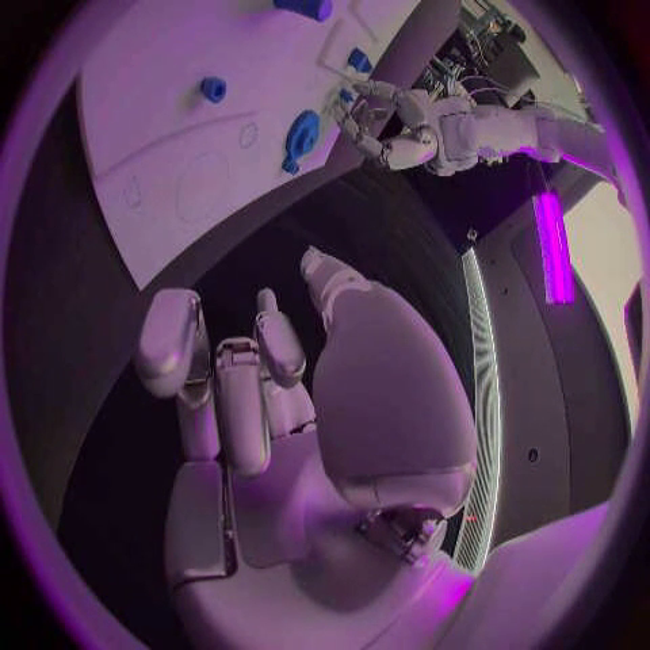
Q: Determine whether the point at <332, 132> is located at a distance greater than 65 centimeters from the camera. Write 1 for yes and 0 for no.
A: 0
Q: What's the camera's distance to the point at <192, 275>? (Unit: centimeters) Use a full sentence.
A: The distance between the camera and the point at <192, 275> comes out to 21 centimeters.
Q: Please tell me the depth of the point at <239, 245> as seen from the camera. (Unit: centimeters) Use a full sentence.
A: Measured from the camera, the point at <239, 245> is 28 centimeters away.
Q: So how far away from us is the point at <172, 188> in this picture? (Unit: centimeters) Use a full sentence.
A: Looking through the camera, the point at <172, 188> is about 10 centimeters away.
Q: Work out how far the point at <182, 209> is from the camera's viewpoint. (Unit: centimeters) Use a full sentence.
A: The distance between the lens and the point at <182, 209> is 12 centimeters.
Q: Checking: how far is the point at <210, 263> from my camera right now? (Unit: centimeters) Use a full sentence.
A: In camera coordinates, the point at <210, 263> has a depth of 24 centimeters.
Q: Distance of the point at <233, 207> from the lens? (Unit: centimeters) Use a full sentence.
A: Looking through the camera, the point at <233, 207> is about 19 centimeters away.
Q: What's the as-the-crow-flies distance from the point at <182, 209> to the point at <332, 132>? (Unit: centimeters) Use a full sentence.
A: The actual distance between the point at <182, 209> and the point at <332, 132> is close to 28 centimeters.
